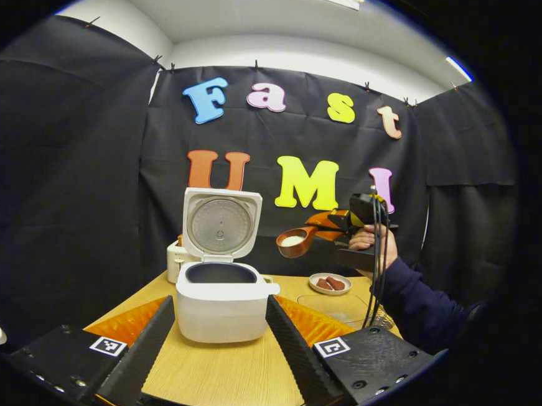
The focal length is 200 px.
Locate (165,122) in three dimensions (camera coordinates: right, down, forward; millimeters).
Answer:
(-588, -554, 951)

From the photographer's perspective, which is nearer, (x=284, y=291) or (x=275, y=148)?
(x=284, y=291)

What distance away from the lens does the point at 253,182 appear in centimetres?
101.7

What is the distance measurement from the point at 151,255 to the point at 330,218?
960mm

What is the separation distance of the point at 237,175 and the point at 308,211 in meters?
0.430

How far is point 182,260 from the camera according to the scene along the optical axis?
0.603 meters

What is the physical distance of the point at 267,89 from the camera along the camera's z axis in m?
1.056

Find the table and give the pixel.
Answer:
(217, 371)

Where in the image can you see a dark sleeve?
(416,303)

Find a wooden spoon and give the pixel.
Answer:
(295, 240)

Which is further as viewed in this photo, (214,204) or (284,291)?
(284,291)

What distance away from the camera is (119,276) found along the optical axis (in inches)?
27.71

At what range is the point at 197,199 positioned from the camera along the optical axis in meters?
0.524

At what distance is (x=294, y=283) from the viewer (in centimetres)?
78.6

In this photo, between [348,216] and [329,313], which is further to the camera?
[329,313]

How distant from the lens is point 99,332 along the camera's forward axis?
0.051 m

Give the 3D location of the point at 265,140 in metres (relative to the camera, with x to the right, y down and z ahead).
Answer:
(-0.019, -0.390, 1.040)

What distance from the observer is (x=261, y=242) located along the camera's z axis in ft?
3.237

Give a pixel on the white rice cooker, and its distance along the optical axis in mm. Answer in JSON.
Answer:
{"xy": [220, 309], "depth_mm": 320}

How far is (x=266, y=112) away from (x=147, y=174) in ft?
2.560

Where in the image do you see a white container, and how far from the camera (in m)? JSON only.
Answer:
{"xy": [175, 259], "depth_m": 0.601}

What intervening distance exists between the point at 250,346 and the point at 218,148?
100.5cm
